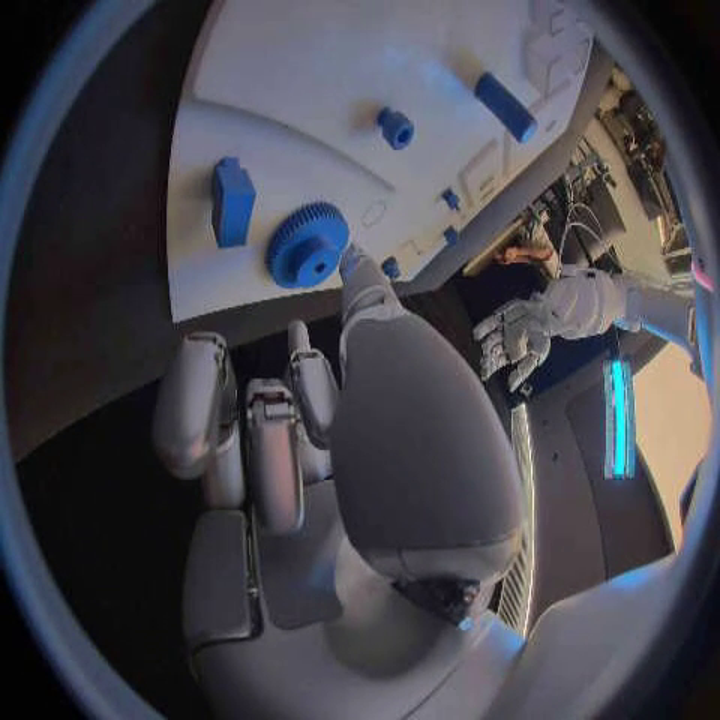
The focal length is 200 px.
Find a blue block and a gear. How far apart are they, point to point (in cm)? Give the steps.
Blue block: pixel (231, 200), depth ≈ 5.6 cm
Gear: pixel (306, 245), depth ≈ 11.8 cm
Difference across the image ≈ 1.8 cm
Depth difference = 11.8 - 5.6 = 6.2 cm
Total distance = sqrt(difference across the image^2 + depth difference^2) = sqrt(1.8^2 + 6.2^2) = 6.5 cm
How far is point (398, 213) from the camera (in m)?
0.17
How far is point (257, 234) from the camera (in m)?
0.10
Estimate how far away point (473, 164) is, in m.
0.15
